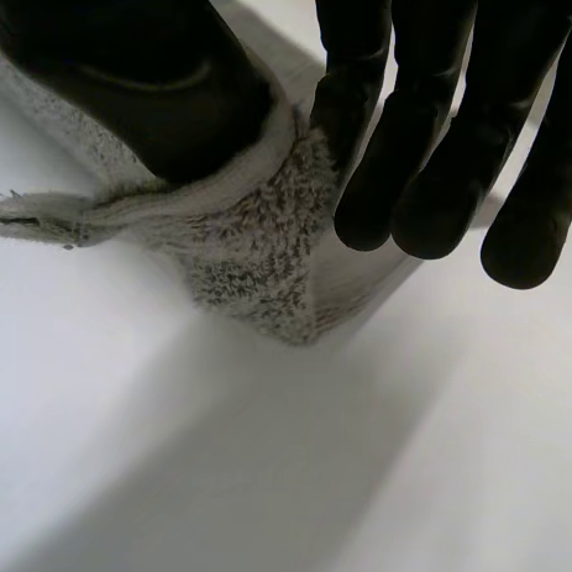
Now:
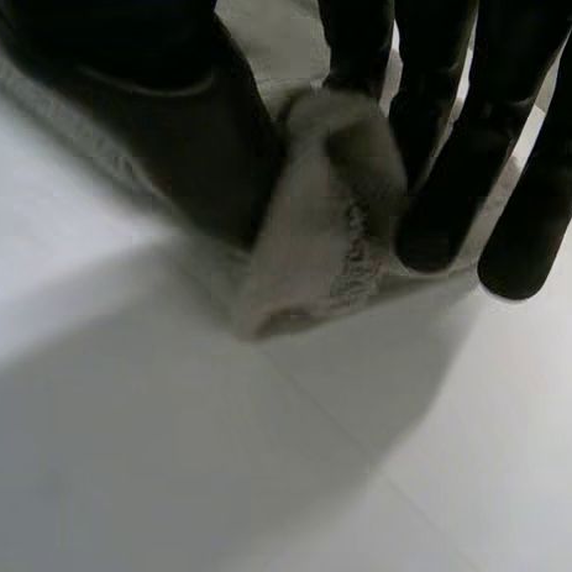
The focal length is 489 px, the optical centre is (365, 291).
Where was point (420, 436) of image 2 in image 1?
[500, 516]
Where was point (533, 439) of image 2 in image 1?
out of view
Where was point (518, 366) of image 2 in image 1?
[567, 444]
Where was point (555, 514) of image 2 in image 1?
out of view
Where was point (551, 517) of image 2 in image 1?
out of view
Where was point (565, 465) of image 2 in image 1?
out of view
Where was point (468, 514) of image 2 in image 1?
[539, 571]
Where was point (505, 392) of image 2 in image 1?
[559, 468]
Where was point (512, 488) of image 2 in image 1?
[568, 547]
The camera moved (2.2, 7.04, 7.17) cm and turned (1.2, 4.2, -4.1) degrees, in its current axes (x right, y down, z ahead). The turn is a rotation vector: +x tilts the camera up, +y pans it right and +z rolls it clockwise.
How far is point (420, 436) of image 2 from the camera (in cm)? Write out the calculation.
In image 1: (500, 516)
Lens distortion: small
With the camera's turn undone = (500, 516) rotated by (-1.2, -4.2, 4.1) degrees = (447, 533)
Shift in y = 533 - 436 = 97 px
Pixels from centre = 533 - 291 = 242 px
Depth = (focal length × move down - pixels from centre × move ahead) / shift = (489 × 7.04 - 242 × 7.17) / 97 = (3442.56 - 1735.14) / 97 = 1707.42 / 97 = 17.6 cm
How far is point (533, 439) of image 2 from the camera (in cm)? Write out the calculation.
In image 1: out of view, so can't triangulate
Estimated depth ≈ 20.1 cm
